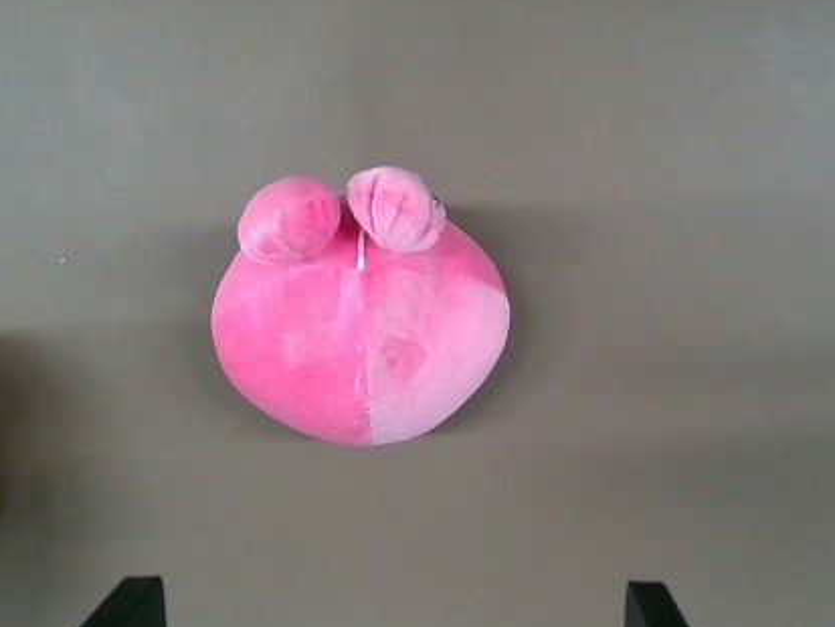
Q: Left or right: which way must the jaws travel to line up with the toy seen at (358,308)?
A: left
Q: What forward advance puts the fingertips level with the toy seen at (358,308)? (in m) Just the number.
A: 0.284
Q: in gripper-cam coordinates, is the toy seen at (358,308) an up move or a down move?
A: up
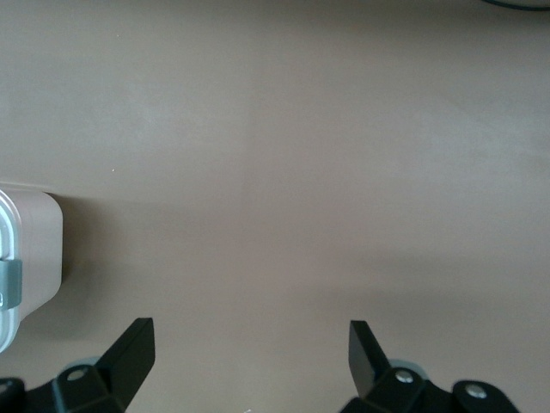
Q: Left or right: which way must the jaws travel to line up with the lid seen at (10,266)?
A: left
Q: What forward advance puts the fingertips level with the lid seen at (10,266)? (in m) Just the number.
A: 0.254
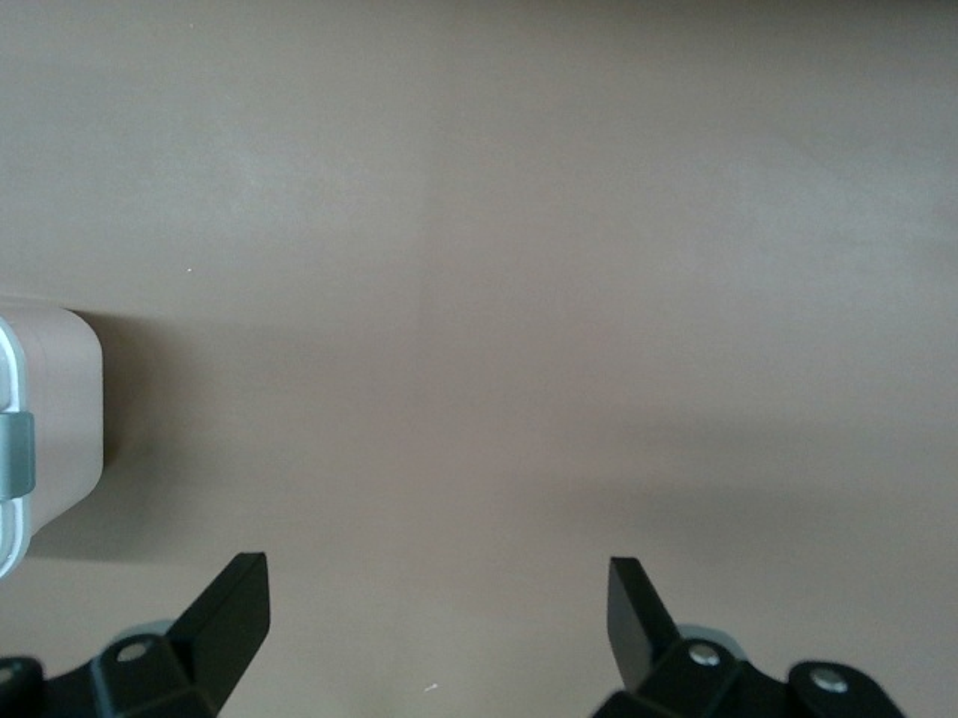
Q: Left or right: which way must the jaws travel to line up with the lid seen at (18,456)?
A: left
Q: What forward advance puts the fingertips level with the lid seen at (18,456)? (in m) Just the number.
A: 0.255
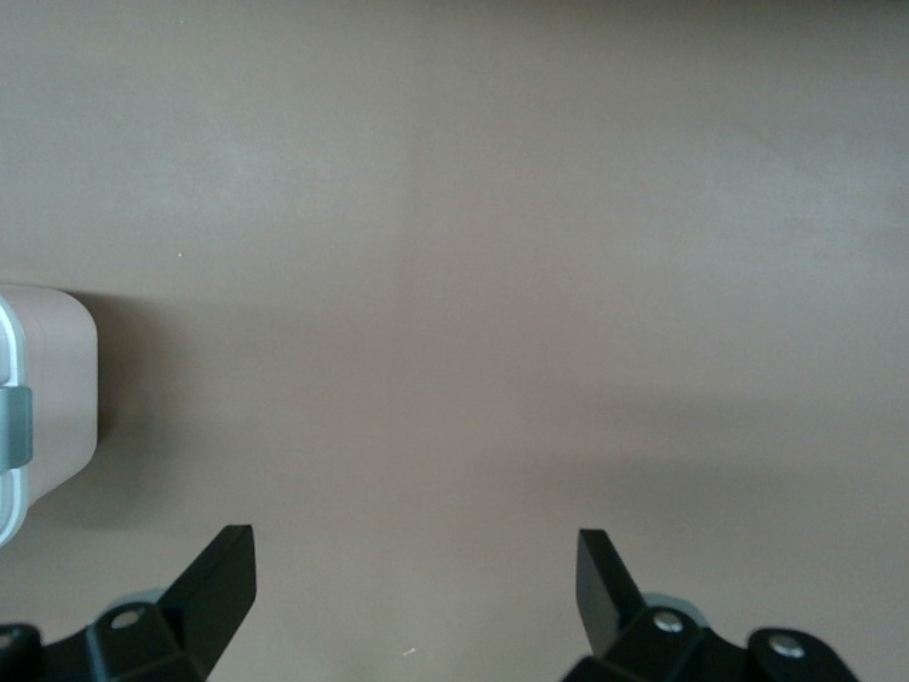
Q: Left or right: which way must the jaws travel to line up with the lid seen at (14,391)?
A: left
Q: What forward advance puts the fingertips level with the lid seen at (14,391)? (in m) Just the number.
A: 0.255
